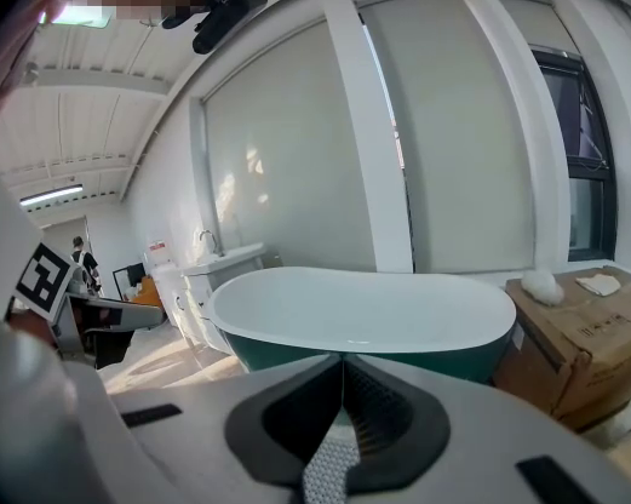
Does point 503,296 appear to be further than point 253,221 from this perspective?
No

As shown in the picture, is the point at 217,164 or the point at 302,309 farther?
the point at 217,164

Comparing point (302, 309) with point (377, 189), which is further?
point (302, 309)

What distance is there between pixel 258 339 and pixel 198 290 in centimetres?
82.1

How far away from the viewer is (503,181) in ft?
2.228

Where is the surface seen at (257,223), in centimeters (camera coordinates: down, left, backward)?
(-24.2, 49.5, -154.8)

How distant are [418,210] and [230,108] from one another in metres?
1.842

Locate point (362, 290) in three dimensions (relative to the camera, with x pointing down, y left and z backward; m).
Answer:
(0.213, -0.261, -0.981)

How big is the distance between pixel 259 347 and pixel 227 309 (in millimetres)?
348

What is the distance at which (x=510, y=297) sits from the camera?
43.9 centimetres

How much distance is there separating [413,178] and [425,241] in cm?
38.2

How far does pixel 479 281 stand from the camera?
617mm

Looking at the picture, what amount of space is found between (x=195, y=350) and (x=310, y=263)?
1.480m

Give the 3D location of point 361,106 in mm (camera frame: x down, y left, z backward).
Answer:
(-835, -234, -875)

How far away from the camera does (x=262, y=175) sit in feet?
4.651

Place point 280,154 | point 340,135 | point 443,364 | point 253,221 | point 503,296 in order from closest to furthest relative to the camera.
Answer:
point 443,364 → point 503,296 → point 340,135 → point 280,154 → point 253,221

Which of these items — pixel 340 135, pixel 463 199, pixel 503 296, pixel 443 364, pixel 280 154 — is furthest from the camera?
pixel 280 154

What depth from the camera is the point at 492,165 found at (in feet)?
2.276

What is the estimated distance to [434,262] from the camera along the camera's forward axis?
0.979 meters

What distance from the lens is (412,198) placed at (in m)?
0.964

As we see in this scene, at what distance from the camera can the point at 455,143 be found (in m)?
0.770

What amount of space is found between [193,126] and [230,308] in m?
1.962

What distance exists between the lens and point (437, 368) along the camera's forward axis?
14.13 inches
